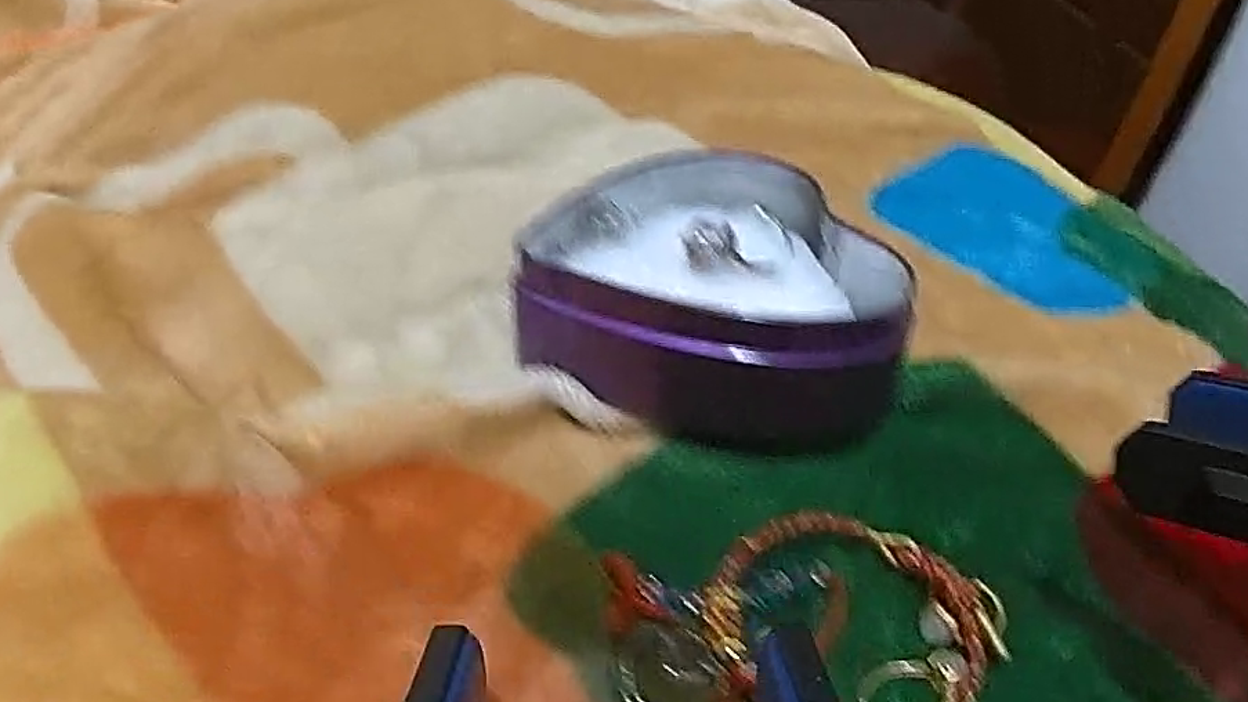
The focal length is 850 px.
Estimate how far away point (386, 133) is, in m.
0.279
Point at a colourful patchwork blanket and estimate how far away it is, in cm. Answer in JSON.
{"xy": [134, 409], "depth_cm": 16.5}
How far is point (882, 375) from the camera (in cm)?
19.8
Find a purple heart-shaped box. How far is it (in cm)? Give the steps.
Pixel: (694, 372)
Edges: (517, 255), (908, 334)
Span in pixels = sqrt((908 - 517)**2 + (334 - 255)**2) = 399 px
Real span ~ 9.5 cm
Depth = focal length * real span / span in pixels = 850 * 9.5 / 399 = 20.2 cm
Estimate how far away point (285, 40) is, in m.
0.286
